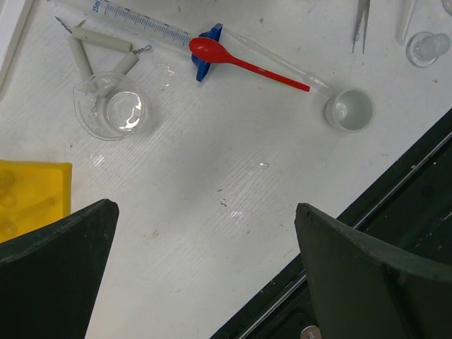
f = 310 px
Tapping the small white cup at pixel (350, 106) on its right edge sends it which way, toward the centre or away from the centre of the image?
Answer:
toward the centre
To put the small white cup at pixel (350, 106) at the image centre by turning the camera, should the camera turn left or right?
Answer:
right
